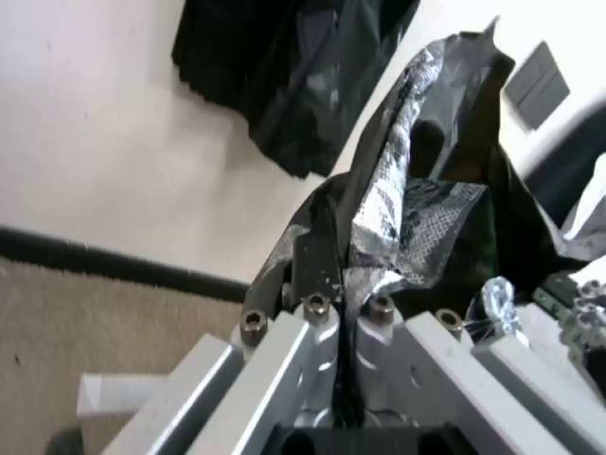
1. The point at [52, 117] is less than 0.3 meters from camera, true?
No.
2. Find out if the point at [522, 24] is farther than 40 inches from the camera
No.
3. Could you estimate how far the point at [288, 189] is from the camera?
Looks like 628 millimeters.
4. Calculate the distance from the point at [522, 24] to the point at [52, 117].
About 745 millimeters.
